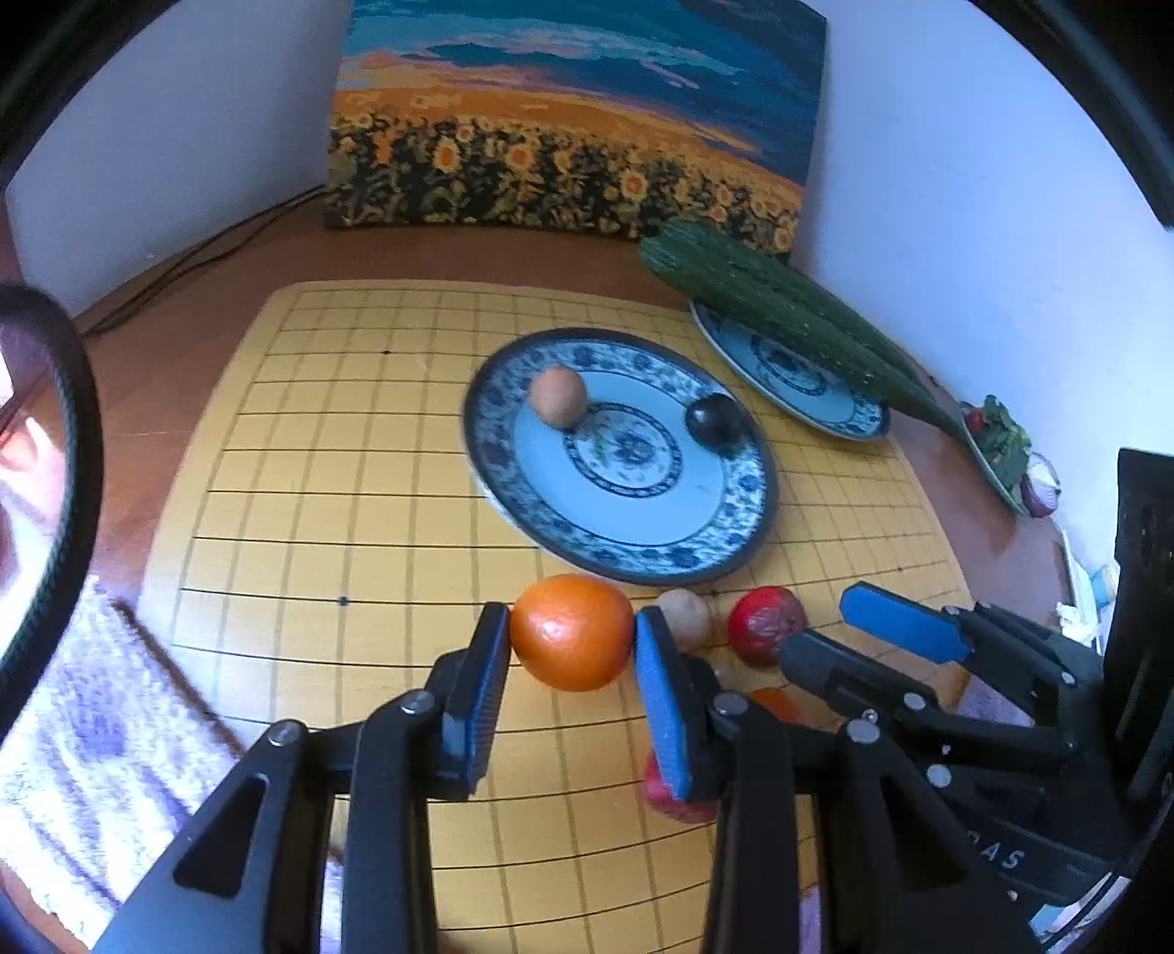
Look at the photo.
The blue-patterned plate at column 621, row 494 and the dark fruit at column 768, row 614 sit about 0.08 metres from each other.
In reality, the tan round fruit at column 556, row 392 is 0.03 metres wide.
The distance from the camera to the dark fruit at column 768, row 614 is 0.14 metres.
The distance from the sunflower painting at column 601, row 117 to the tan round fruit at column 556, row 392 is 0.31 metres.
Between the sunflower painting at column 601, row 117 and the blue-patterned plate at column 621, row 494, the one that lies farther from the camera is the sunflower painting.
